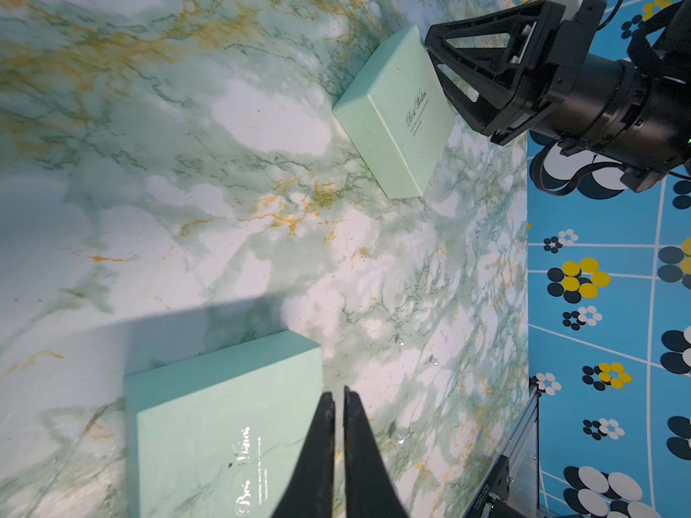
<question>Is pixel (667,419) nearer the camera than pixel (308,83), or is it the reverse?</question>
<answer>Pixel (308,83).</answer>
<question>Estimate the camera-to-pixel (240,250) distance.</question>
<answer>17.1 cm.</answer>
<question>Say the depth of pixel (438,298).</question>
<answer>34.6 cm.</answer>
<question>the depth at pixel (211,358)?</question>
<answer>15.6 cm.</answer>
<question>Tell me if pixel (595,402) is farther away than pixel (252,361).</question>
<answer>Yes.</answer>
